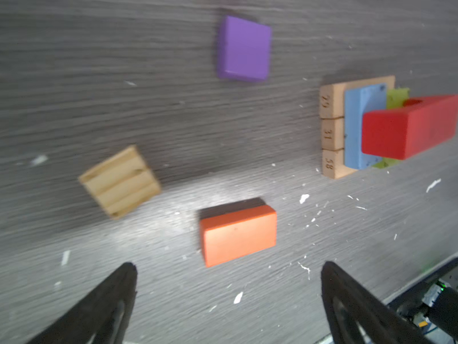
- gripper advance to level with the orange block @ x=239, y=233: 46 millimetres
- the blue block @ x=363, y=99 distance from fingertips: 149 millimetres
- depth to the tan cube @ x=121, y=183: 107 millimetres
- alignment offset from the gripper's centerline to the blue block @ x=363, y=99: 104 millimetres to the right, 64 millimetres up
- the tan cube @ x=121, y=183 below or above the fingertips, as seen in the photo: above
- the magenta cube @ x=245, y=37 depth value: 115 millimetres
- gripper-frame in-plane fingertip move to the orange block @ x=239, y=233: 11 millimetres to the right, 20 millimetres down
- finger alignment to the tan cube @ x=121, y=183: 58 millimetres to the left, 31 millimetres up
